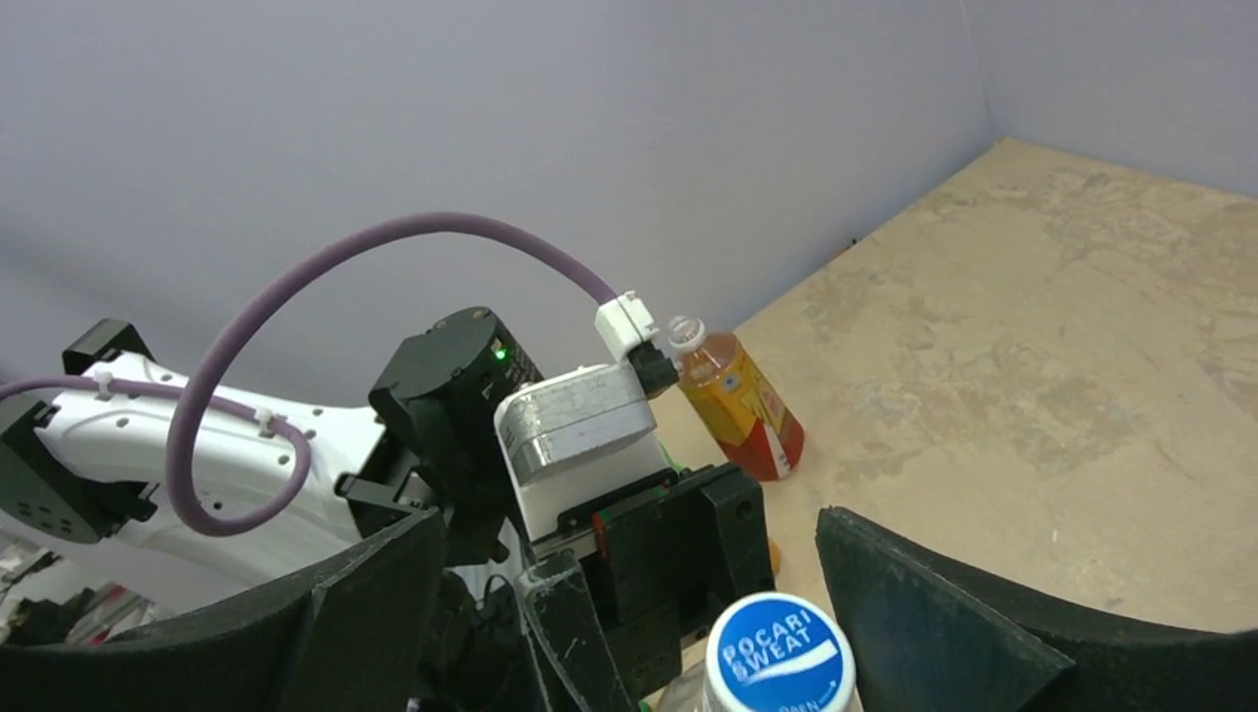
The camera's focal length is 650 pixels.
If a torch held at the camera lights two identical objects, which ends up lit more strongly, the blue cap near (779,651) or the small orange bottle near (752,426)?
the blue cap

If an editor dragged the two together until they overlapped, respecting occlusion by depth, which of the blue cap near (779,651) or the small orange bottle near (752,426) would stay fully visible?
the blue cap

